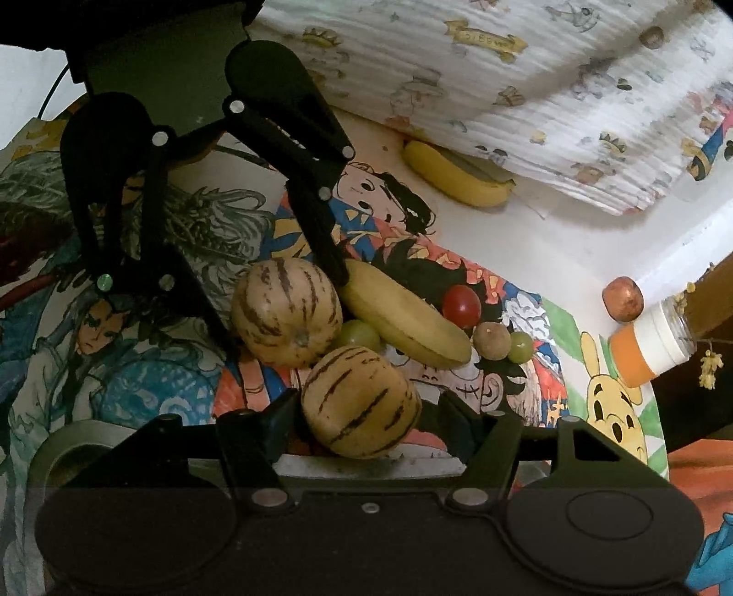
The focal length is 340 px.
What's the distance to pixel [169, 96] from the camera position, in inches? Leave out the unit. 4.3
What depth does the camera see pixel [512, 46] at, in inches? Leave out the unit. 8.3
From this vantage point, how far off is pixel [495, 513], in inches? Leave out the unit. 1.9
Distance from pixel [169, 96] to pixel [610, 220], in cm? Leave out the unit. 48.5
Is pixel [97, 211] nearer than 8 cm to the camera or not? nope
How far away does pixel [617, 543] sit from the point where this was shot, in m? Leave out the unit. 0.034
